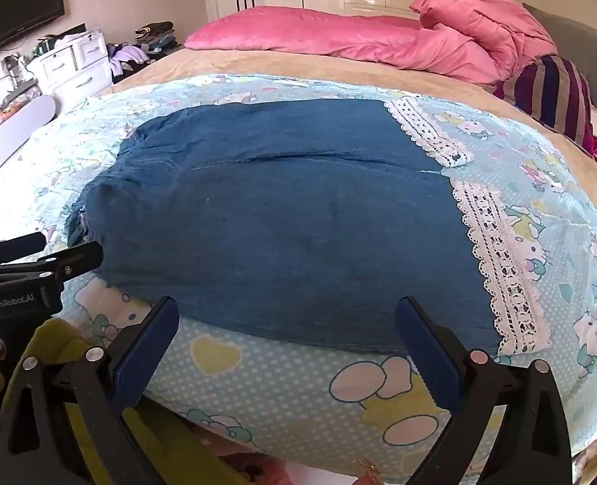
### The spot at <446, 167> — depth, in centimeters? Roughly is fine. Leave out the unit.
30

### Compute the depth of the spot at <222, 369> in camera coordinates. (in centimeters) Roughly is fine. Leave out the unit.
16

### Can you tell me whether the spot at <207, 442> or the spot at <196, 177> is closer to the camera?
spot at <207, 442>

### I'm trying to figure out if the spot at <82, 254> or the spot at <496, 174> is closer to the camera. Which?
spot at <82, 254>

